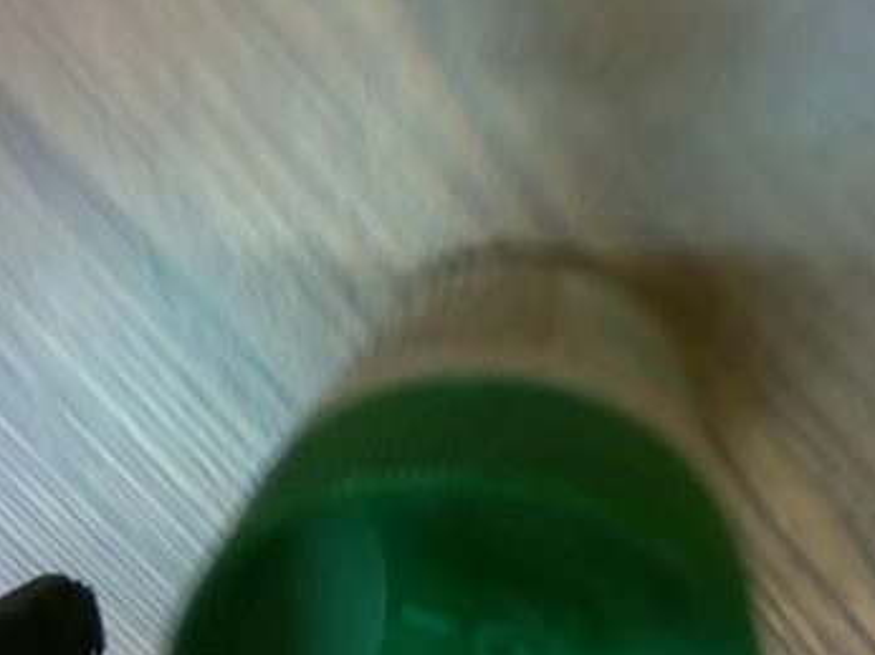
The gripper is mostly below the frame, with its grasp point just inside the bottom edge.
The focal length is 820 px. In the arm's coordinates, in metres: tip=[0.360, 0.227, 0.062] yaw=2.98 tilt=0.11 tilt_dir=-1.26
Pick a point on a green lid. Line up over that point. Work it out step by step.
Green lid: at (469, 618)
Where the gripper would land: (514, 624)
Gap right in the image: about -0.005 m
Gap up in the image: about 0.003 m
Image right, in the arm's axes = (cos(yaw), sin(yaw)) = (cos(2.98), sin(2.98)) = (-0.987, 0.161)
Image up, in the arm's axes = (-sin(yaw), cos(yaw)) = (-0.161, -0.987)
Move = gap right * image right + gap up * image up = -0.005 * (-0.987, 0.161) + 0.003 * (-0.161, -0.987) = (0.004, -0.004) m
Target = tip + move = (0.360, 0.227) + (0.004, -0.004) = (0.364, 0.223) m
Length of the move = sqrt(0.004^2 + (-0.004)^2) = 0.006 m
Lined up before moving (within 0.02 m)? 0.006 < 0.02, so yes
